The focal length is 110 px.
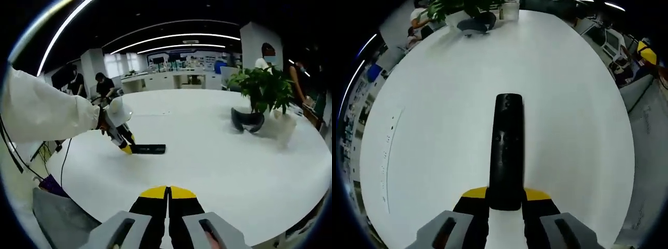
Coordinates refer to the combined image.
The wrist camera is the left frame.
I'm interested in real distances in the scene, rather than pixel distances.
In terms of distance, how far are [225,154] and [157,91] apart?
36.18 inches

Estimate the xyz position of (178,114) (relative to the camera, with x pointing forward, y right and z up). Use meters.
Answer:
(0.591, 0.065, 0.104)

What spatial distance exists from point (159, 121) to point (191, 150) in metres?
0.254

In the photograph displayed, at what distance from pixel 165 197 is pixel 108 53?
5091 mm

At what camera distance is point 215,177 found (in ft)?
0.880

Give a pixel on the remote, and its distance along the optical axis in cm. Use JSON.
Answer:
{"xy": [148, 149], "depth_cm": 38.2}

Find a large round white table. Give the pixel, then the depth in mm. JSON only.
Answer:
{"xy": [218, 155], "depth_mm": 329}

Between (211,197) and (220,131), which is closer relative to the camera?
(211,197)

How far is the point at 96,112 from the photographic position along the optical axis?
26.7 cm

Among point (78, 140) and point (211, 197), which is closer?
point (211, 197)

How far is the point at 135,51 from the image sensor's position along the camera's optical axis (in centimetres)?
409.9

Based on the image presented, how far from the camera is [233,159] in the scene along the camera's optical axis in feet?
1.005

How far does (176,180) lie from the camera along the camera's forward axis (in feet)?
0.924

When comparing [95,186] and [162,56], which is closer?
[95,186]

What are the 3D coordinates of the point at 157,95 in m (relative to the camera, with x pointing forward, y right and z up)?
(0.930, -0.079, 0.335)

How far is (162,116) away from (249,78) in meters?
0.506

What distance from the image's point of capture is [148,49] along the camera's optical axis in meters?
4.059

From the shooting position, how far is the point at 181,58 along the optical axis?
4.127 metres

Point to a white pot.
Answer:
[285,127]

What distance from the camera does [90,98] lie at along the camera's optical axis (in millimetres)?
2288
